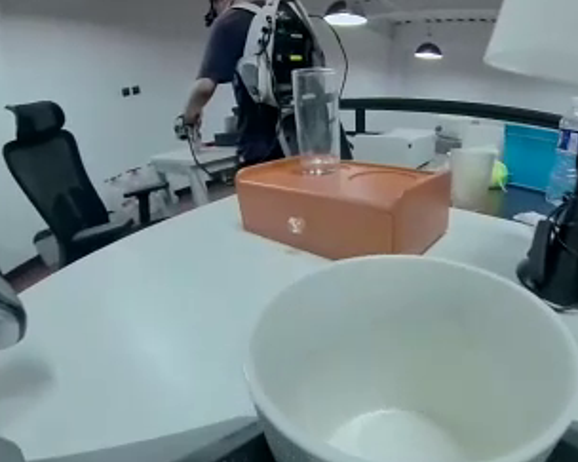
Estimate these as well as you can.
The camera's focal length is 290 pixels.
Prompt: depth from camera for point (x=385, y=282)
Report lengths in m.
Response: 0.089

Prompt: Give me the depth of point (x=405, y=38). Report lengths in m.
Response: 5.130

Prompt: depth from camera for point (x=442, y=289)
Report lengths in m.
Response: 0.082

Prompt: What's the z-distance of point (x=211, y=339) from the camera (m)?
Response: 0.232

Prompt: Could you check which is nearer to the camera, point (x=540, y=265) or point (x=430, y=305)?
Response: point (x=430, y=305)

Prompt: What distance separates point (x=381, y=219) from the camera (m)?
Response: 0.248

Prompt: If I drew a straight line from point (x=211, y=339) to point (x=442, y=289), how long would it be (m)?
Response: 0.199

